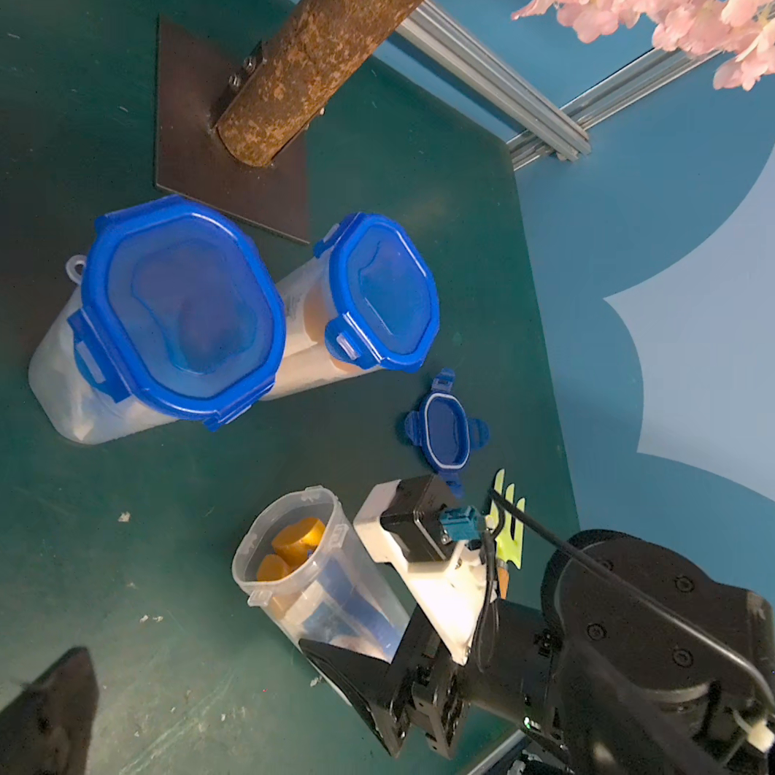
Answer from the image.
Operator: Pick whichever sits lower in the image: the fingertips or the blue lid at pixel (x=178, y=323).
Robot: the fingertips
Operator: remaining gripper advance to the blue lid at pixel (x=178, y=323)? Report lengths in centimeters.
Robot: approx. 12.2 cm
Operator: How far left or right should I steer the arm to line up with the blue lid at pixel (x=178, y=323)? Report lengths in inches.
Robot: left 2.3 in
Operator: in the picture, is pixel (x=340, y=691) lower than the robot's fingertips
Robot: yes
